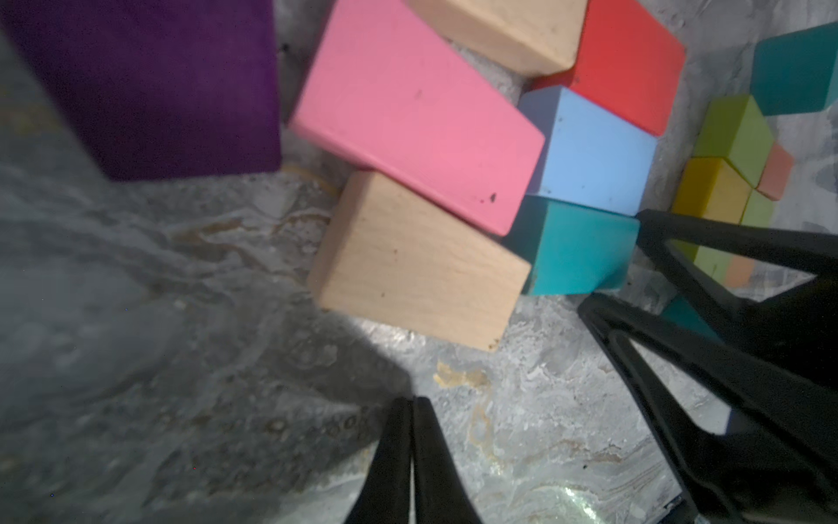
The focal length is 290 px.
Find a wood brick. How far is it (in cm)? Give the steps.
Location: (417, 263)
Endpoints: (396, 326), (444, 211)
Apparent size = sqrt((444 - 396)**2 + (326 - 211)**2) = 125 px
True size ~ 2.9 cm
Distance = focal length * true size / apparent size = 290 * 2.9 / 125 = 6.7 cm
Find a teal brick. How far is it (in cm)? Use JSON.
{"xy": [577, 249], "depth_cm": 10.1}
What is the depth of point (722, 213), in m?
0.16
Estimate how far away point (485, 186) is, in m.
0.08
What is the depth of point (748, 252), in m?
0.12
